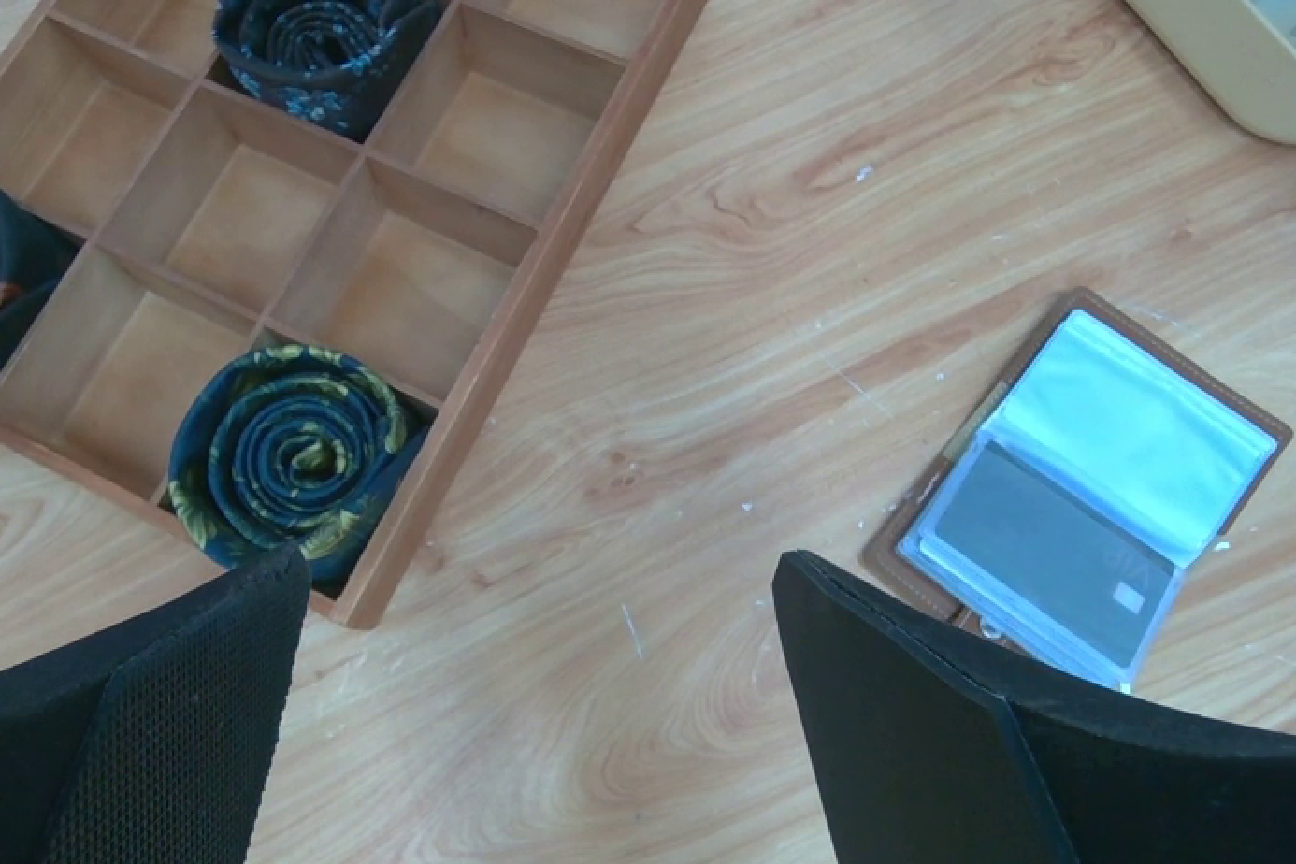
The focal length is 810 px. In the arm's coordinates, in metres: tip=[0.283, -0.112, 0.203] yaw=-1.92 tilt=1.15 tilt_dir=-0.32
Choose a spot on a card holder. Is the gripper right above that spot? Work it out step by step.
Card holder: at (1104, 462)
Where the gripper would land: (570, 631)
Offset right in the image ≈ 0.218 m
Offset up in the image ≈ 0.070 m
Image right, in the arm's axes = (cos(yaw), sin(yaw)) = (cos(-1.92), sin(-1.92)) = (-0.342, -0.940)
Image up, in the arm's axes = (-sin(yaw), cos(yaw)) = (0.940, -0.342)
Move = offset right × image right + offset up × image up = 0.218 × (-0.342, -0.940) + 0.070 × (0.940, -0.342) = (-0.009, -0.229) m
New position = tip + move = (0.283, -0.112) + (-0.009, -0.229) = (0.274, -0.341) m
Length of the move = √((-0.009)² + (-0.229)²) = 0.229 m
Lined up (within 0.02 m)? 0.229 ≥ 0.02, so no
